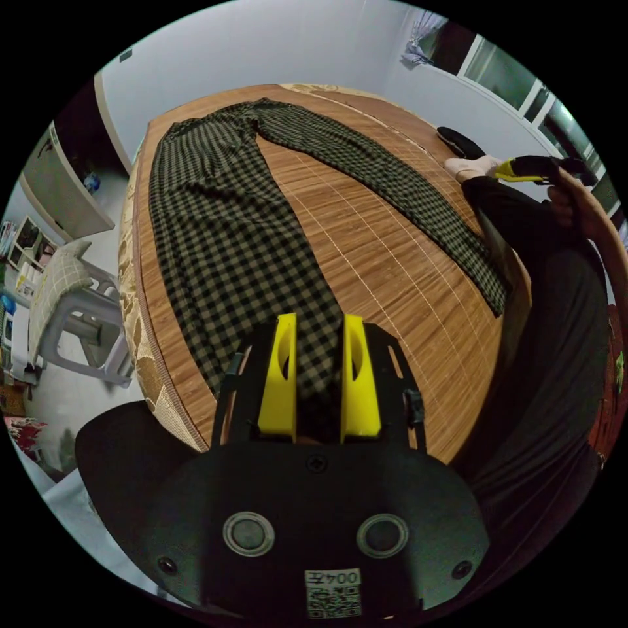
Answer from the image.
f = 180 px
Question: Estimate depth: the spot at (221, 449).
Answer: roughly 4.7 centimeters

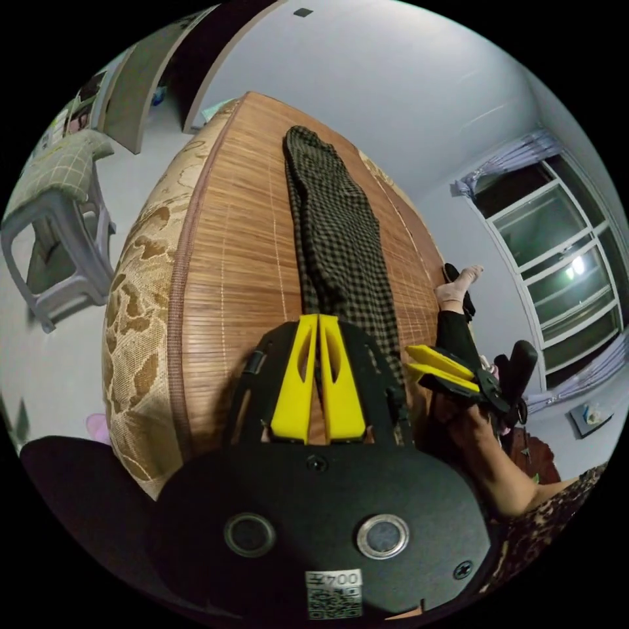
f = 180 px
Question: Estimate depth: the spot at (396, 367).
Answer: roughly 28.9 centimeters

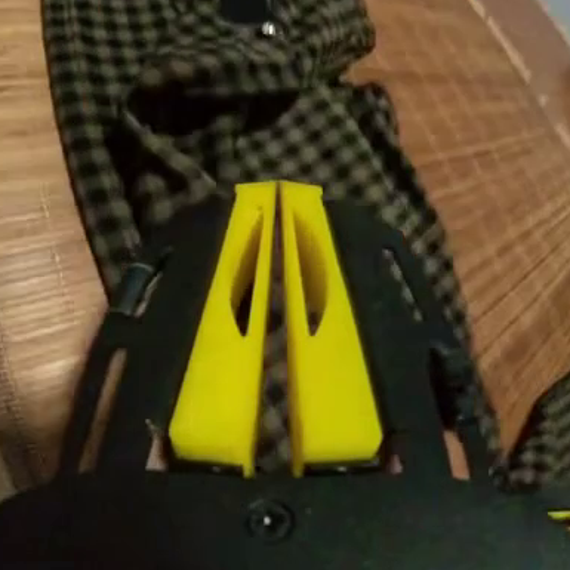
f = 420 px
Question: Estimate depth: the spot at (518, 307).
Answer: roughly 36.7 centimeters

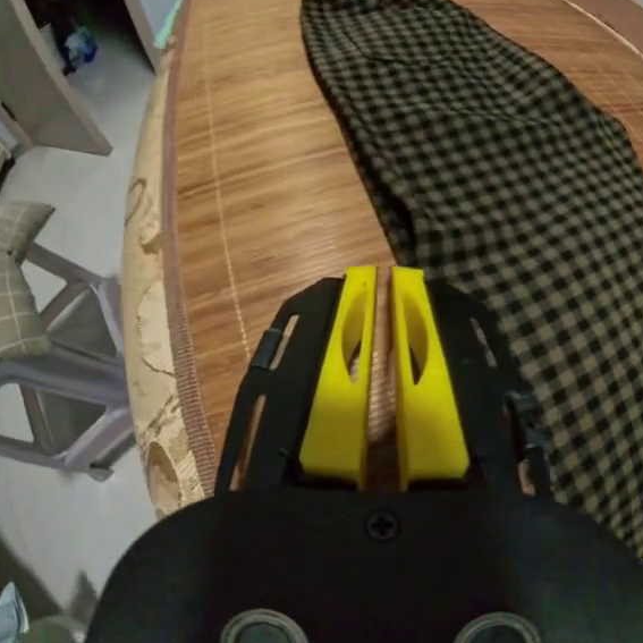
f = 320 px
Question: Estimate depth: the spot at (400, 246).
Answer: roughly 19.5 centimeters

